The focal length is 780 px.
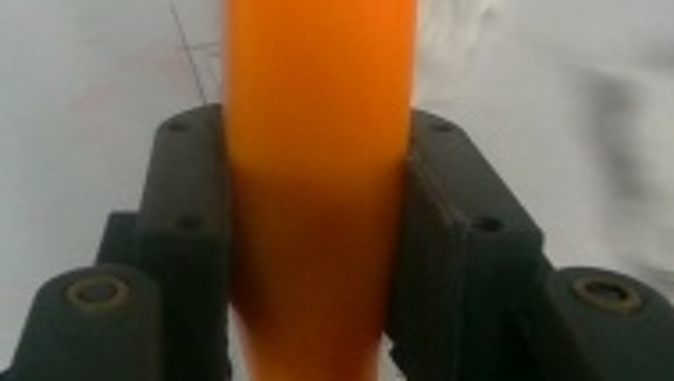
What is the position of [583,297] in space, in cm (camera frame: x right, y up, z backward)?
(2.2, -1.0, -7.5)

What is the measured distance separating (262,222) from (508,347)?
30 mm

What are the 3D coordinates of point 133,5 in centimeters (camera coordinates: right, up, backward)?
(-4.4, 4.0, -16.2)

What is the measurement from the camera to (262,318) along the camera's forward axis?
3.74 inches

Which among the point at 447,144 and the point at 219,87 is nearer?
the point at 447,144

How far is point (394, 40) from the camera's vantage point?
8.8 cm

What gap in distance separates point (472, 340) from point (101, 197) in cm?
10.8

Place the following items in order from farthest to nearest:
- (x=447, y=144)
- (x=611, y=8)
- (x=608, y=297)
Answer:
1. (x=611, y=8)
2. (x=447, y=144)
3. (x=608, y=297)

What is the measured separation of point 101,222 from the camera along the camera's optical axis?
0.166 meters

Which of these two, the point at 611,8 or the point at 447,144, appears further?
the point at 611,8

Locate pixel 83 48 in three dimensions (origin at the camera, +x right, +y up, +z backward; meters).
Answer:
(-0.056, 0.031, -0.164)

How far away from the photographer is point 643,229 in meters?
0.155

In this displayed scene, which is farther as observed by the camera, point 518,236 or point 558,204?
point 558,204

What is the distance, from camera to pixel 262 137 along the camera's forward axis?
8.8 cm

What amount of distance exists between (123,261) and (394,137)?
3.4cm

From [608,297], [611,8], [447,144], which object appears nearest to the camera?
[608,297]

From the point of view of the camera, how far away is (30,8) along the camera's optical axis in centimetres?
16.5

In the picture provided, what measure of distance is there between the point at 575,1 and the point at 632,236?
46mm

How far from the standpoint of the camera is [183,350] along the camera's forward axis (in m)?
0.079

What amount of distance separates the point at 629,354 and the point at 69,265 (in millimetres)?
130

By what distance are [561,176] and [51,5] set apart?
0.371 ft

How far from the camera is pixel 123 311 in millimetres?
68

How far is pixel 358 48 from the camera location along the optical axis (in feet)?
0.282
